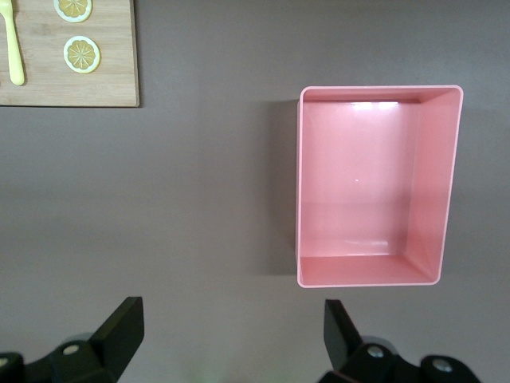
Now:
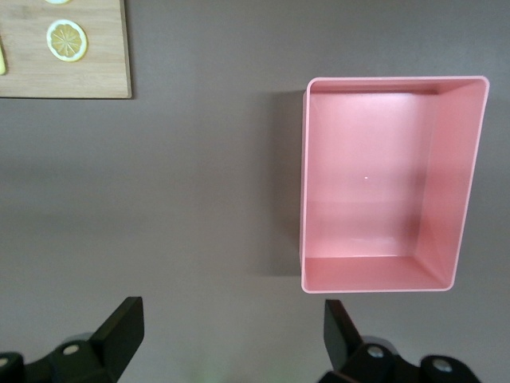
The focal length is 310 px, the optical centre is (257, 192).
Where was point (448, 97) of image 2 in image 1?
[429, 106]
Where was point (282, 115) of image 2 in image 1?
[278, 122]
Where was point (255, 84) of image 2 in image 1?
[253, 94]
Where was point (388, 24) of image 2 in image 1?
[373, 40]
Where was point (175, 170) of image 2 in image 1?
[178, 173]
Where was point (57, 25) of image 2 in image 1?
[74, 41]
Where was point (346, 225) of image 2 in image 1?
[339, 225]
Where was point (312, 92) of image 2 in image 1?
[305, 101]
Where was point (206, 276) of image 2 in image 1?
[207, 276]
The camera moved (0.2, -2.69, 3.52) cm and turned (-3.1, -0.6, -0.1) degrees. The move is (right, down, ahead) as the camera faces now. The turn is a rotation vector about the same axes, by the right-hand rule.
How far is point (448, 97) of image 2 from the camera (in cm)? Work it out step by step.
In image 1: (429, 106)
Lens distortion: small
Without the rotation = (429, 106) rotated by (3.1, 0.6, 0.1) degrees = (436, 87)
Shift in x = 436 − 448 = -12 px
Pixels from centre = 436 − 257 = 179 px
Depth = (focal length × move right − pixels from centre × move ahead) / shift = (310 × 0.2 − 179 × 3.52) / (-12) = (62 − 630.08) / (-12) = -568.08 / (-12) = 47.3 cm
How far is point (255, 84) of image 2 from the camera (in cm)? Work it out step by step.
In image 1: (253, 94)
Lens distortion: small
Without the rotation = (253, 94) rotated by (3.1, 0.6, 0.1) degrees = (256, 75)
Shift in y = 75 − 84 = -9 px, too small to triangulate
Estimated depth ≈ 49.7 cm
